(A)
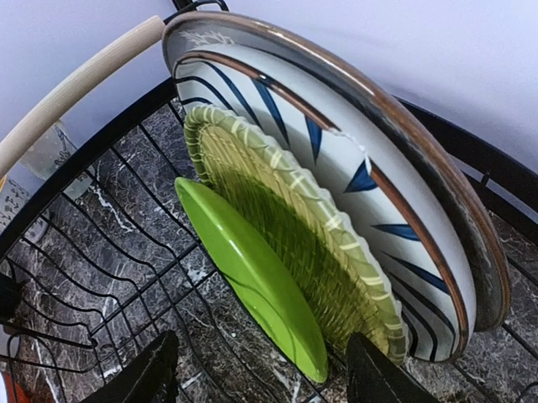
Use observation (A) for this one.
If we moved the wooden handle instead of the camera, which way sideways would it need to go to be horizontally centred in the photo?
Right.
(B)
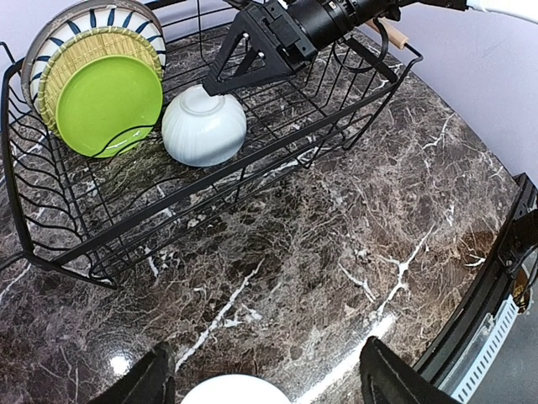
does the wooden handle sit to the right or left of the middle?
Right.
